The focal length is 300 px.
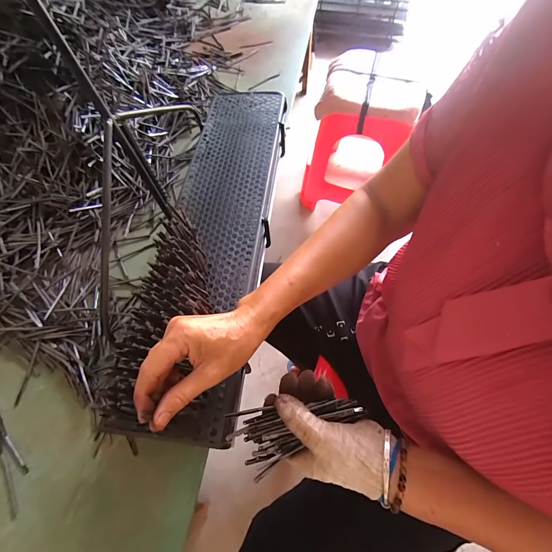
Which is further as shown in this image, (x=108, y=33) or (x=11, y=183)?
(x=108, y=33)

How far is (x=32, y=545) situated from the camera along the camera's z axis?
0.342 m

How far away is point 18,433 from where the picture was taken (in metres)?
0.399

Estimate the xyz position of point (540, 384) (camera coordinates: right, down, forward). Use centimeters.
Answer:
(17.6, 7.2, 19.8)

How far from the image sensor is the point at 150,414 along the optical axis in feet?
0.805

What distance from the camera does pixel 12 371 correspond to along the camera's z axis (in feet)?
1.427

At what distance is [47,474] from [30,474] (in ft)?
0.071

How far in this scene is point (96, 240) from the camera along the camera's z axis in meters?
0.527

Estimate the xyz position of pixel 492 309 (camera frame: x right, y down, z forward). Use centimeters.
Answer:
(15.8, 2.5, 21.8)

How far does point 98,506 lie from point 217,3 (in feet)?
4.319

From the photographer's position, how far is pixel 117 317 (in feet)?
1.521

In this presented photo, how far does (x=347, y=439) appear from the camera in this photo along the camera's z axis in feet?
0.896

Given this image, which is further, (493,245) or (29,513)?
(29,513)

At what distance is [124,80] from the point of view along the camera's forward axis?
2.078 ft

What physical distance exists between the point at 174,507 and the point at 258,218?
388 mm

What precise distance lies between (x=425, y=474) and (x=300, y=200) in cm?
118.9

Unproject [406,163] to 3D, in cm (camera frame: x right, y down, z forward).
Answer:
(13.5, -11.6, 30.7)

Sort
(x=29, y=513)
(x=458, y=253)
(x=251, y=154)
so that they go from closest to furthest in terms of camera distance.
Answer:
(x=458, y=253)
(x=29, y=513)
(x=251, y=154)

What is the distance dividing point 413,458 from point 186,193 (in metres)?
0.459

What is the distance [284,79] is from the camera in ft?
2.517

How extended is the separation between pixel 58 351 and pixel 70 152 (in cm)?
36.1

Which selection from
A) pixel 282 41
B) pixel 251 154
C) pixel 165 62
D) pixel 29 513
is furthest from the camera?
pixel 282 41

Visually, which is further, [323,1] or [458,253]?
[323,1]
